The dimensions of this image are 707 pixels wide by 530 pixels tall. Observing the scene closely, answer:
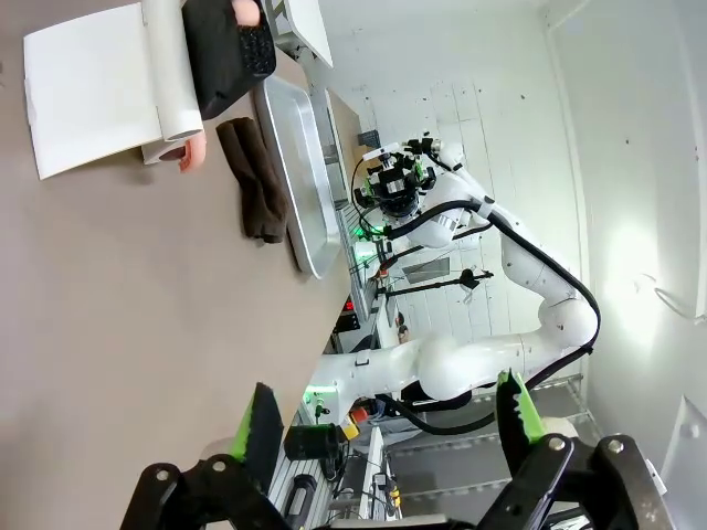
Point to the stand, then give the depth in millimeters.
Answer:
[95, 93], 189 millimeters

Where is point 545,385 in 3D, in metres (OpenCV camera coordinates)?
(2.200, 1.204, 4.339)

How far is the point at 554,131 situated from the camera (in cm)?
341.6

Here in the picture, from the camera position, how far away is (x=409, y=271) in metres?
3.113

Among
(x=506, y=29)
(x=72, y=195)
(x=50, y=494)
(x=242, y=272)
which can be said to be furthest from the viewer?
(x=506, y=29)

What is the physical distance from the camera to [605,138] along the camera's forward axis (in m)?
2.698

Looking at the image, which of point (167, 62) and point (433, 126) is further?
point (433, 126)

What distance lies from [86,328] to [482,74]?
13.201ft

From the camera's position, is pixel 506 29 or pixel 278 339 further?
pixel 506 29

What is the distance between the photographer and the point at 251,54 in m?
0.175

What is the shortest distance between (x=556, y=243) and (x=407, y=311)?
1.724 m

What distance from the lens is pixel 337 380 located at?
94.6 centimetres

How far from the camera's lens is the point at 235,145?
1.500 feet

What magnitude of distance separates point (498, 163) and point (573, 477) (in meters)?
3.989

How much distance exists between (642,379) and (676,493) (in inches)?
40.79

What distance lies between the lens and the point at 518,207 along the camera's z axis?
3.733 metres

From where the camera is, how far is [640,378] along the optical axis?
2.751 metres

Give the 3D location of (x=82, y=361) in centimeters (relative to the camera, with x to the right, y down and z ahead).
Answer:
(-17.6, 4.8, 20.6)
